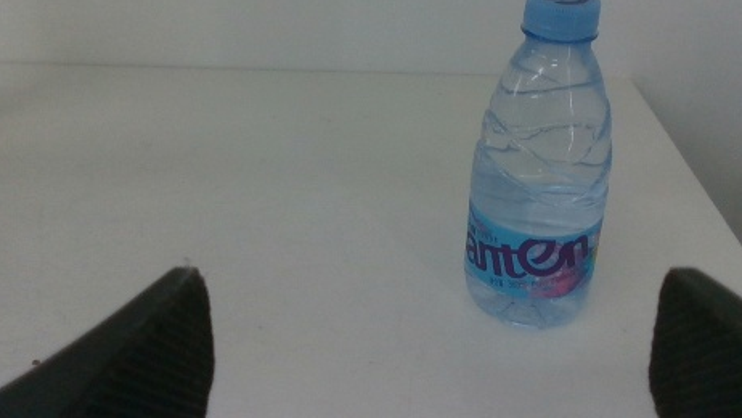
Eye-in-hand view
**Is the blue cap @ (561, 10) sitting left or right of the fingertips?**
Right

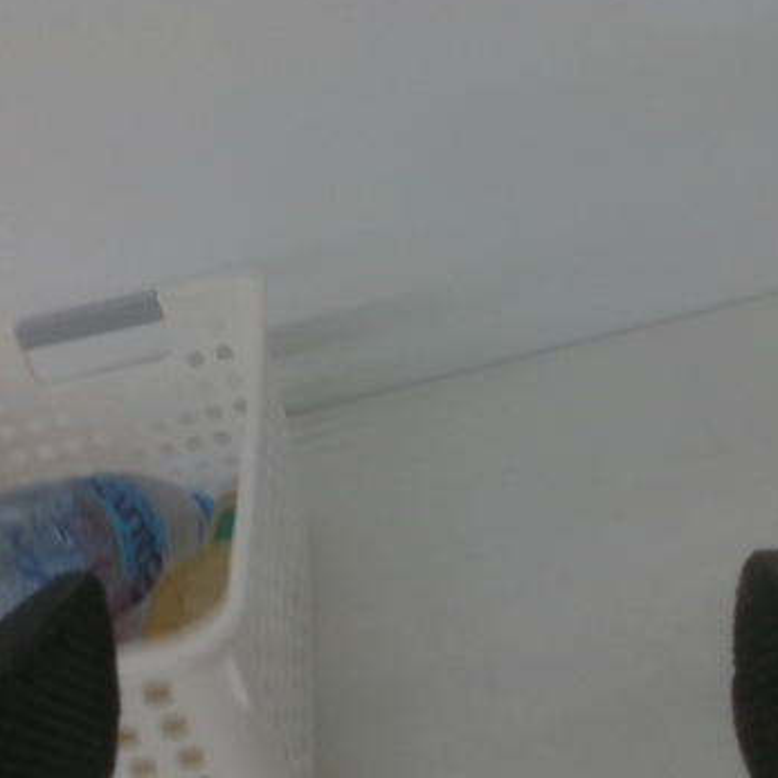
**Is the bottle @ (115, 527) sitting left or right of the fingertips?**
Left

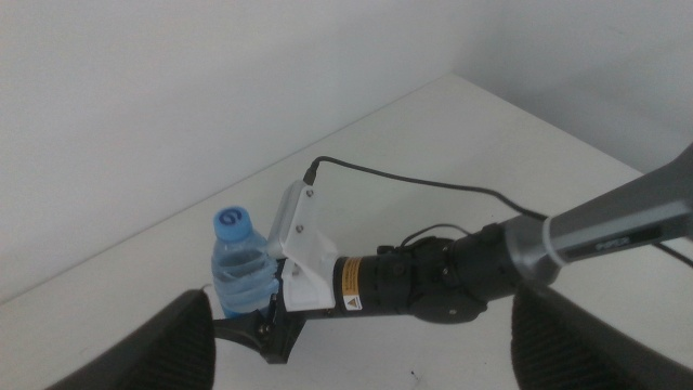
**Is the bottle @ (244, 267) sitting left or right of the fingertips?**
Left

